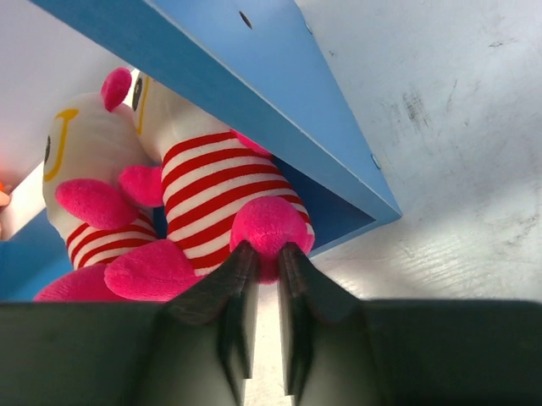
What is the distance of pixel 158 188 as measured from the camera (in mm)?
209

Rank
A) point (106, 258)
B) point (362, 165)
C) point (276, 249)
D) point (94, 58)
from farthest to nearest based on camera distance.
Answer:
point (94, 58)
point (106, 258)
point (362, 165)
point (276, 249)

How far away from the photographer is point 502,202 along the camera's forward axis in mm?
166

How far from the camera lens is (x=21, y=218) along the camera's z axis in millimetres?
478

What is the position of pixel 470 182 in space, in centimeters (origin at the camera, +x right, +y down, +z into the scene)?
(10.7, -1.0, 17.6)

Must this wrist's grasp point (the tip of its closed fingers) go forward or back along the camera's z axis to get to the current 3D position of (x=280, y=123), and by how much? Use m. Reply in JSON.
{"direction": "back", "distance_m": 0.064}

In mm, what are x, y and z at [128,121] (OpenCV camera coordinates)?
(-99, -56, 232)

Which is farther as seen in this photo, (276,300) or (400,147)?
(276,300)

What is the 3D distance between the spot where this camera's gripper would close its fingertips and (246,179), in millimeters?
41

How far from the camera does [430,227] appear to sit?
182mm

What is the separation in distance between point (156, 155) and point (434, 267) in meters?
0.18

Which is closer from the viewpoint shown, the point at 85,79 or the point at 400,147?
the point at 400,147

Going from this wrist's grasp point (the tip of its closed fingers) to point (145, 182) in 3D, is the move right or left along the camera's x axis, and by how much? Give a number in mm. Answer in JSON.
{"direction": "left", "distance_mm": 75}

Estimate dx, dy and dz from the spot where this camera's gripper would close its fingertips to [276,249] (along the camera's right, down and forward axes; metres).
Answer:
(0.006, 0.000, -0.016)

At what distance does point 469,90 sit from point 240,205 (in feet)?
0.47

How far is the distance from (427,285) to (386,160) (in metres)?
0.08

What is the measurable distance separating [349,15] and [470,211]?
0.17 meters

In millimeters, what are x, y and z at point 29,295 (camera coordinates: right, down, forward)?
(-287, 112, 393)

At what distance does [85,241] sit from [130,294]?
0.07 m

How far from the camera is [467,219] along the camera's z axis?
17.3 cm

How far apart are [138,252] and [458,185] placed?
17.5 centimetres

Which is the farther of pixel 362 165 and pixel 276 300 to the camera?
pixel 276 300

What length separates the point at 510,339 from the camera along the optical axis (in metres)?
0.03

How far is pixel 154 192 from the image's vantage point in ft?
0.69

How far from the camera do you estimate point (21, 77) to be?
0.40m

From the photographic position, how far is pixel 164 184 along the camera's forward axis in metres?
0.19

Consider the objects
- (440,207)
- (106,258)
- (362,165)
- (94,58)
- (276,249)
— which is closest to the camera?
(276,249)
